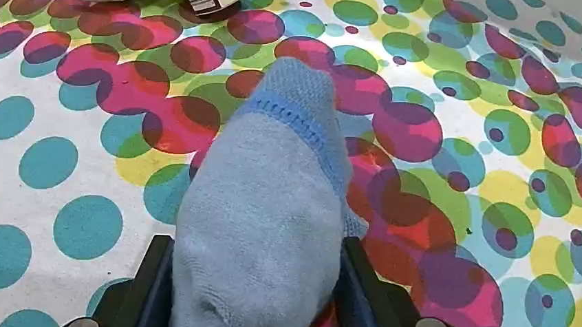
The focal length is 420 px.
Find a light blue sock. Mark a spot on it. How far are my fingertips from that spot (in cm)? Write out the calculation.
Where the fingertips would meet: at (259, 258), depth ≈ 12.9 cm
Light blue sock: at (265, 215), depth ≈ 7.9 cm
Ahead = object depth − fingertip depth = 7.9 − 12.9 = -5.0 cm
Right of the fingertips ≈ 0.1 cm
Down from the fingertips ≈ -2.3 cm
Distance = √(ahead² + right² + down²) = √((-5.0)² + 0.1² + (-2.3)²) = 5.5 cm
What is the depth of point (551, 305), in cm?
11.5
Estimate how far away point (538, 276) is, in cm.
12.3
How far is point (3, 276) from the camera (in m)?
0.117
